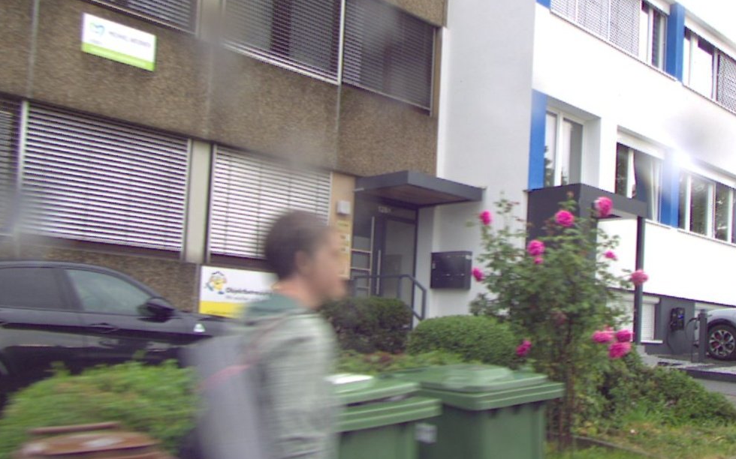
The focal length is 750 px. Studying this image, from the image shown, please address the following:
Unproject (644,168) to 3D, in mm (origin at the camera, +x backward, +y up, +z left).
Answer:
(-17019, 1317, -6316)

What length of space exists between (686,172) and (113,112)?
13175 millimetres

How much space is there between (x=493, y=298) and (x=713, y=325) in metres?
11.6

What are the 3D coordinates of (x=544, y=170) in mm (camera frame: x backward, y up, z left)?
(-13279, 988, -3159)

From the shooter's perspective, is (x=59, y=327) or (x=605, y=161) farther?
(x=605, y=161)

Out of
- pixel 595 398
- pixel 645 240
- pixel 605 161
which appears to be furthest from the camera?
pixel 605 161

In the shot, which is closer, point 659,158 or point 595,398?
point 595,398

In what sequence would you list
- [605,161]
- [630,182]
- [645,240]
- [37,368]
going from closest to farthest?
[37,368] < [645,240] < [605,161] < [630,182]

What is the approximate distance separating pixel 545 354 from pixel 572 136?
385 inches

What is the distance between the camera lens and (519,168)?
13.2 metres

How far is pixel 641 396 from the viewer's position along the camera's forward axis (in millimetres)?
7859

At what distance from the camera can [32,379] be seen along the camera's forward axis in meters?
6.72

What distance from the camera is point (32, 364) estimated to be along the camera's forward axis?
674 centimetres

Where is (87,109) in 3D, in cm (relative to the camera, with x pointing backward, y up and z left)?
(-1026, 152, 375)

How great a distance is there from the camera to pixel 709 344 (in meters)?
15.0

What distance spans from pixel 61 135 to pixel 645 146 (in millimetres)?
11675

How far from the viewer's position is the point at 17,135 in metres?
9.83

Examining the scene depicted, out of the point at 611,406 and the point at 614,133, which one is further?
the point at 614,133

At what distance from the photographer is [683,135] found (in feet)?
55.0

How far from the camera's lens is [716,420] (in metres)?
7.44

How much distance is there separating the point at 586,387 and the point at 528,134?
645cm

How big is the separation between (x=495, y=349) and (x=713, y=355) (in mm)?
9661

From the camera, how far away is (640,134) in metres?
15.9
